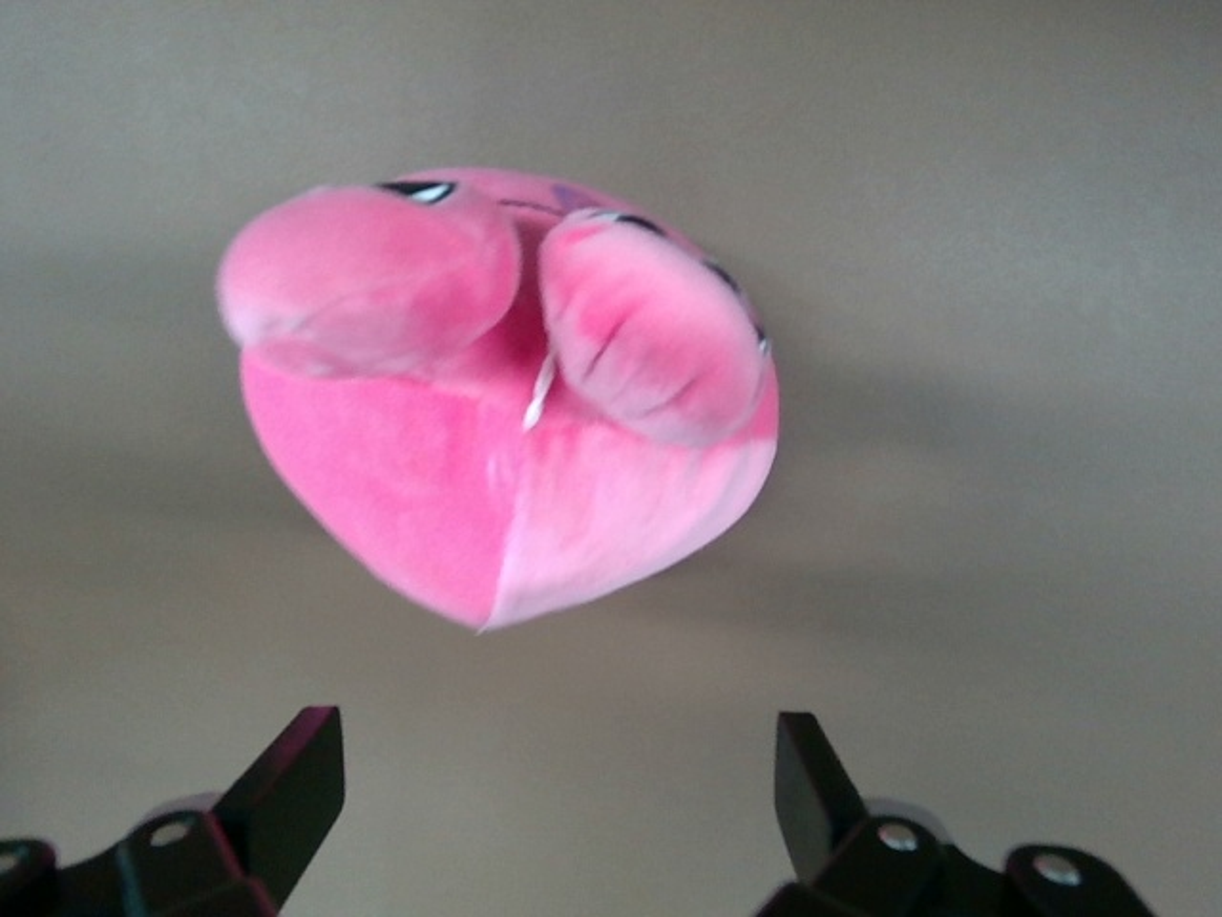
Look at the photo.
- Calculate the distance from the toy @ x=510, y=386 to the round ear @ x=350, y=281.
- 5.6 cm
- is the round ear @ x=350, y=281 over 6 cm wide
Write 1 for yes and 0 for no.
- 0
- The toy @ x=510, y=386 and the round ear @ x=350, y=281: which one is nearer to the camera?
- the round ear
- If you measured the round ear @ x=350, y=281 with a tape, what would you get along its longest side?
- 5.5 cm
